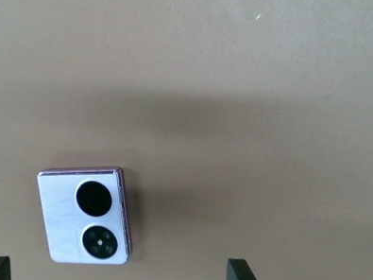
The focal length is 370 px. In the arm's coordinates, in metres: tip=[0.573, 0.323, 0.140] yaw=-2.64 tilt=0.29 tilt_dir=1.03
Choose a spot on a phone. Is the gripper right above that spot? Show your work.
Phone: at (85, 214)
Where the gripper would land: (175, 162)
Offset right in the image ≈ -0.074 m
Offset up in the image ≈ -0.046 m
Image right, in the arm's axes = (cos(yaw), sin(yaw)) = (cos(-2.64), sin(-2.64)) = (-0.877, -0.481)
Image up, in the arm's axes = (-sin(yaw), cos(yaw)) = (0.481, -0.877)
Move = offset right · image right + offset up · image up = -0.074 · (-0.877, -0.481) + (-0.046) · (0.481, -0.877) = (0.043, 0.076) m
Target = tip + move = (0.573, 0.323) + (0.043, 0.076) = (0.616, 0.399) m
Distance to move = √(0.043² + 0.076²) = 0.087 m
Lined up (within 0.02 m)? 0.087 ≥ 0.02, so no
